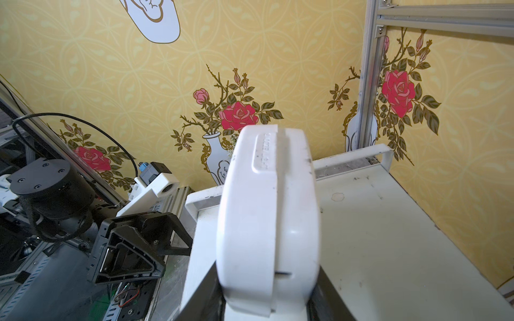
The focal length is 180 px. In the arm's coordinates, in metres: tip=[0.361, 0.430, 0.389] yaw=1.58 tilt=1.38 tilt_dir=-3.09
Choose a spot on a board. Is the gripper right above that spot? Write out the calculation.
Board: pixel (375, 222)
Spot straight below the gripper: (263, 264)
Gap right in the picture ≈ 0.084 m
Gap up in the picture ≈ 0.045 m
Picture right, in the arm's axes = (cos(yaw), sin(yaw)) = (cos(1.58), sin(1.58)) = (-0.009, 1.000)
Picture up, in the arm's axes = (-sin(yaw), cos(yaw)) = (-1.000, -0.009)
Move = gap right × picture right + gap up × picture up = 0.084 × (-0.009, 1.000) + 0.045 × (-1.000, -0.009) = (-0.046, 0.084) m
Target = tip + move = (0.361, 0.430) + (-0.046, 0.084) = (0.315, 0.514) m
Length of the move = √((-0.046)² + 0.084²) = 0.096 m
Lined up (within 0.02 m)? 0.096 ≥ 0.02, so no
